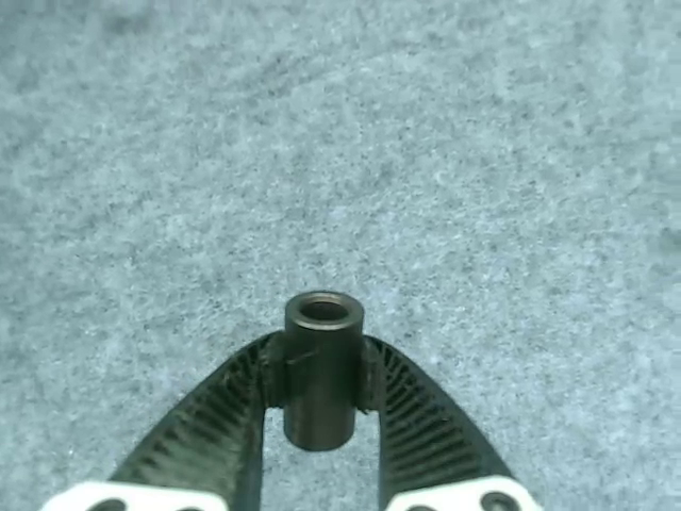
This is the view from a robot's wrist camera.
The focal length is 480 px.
Input: the depth at point (166, 137)? Roughly is fine.
Output: 16 centimetres.
Input: how far apart point (661, 33) and point (271, 172)
Roughly is fine.
Output: 14 centimetres.
Input: distance from camera to point (399, 58)? Roughly is fine.
Output: 16 centimetres.
Input: Quick one: depth of point (160, 106)? Roughly is fine.
Output: 16 centimetres.
